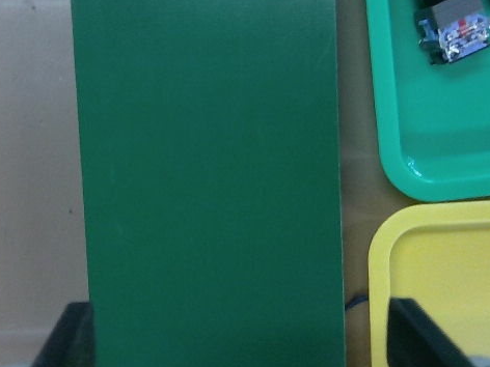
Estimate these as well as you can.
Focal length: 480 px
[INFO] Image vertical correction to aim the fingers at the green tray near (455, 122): up
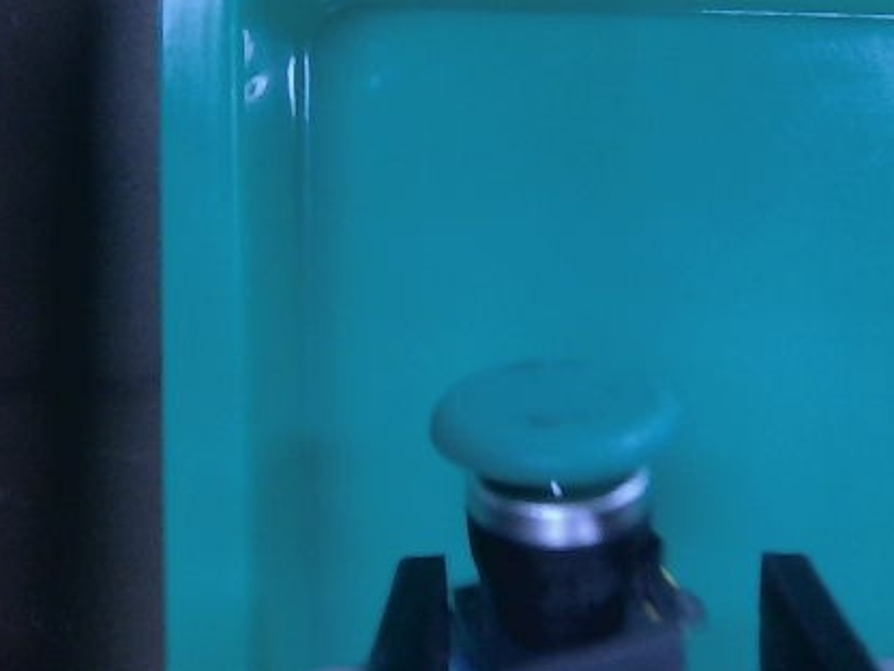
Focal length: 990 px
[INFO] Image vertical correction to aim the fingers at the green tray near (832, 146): up
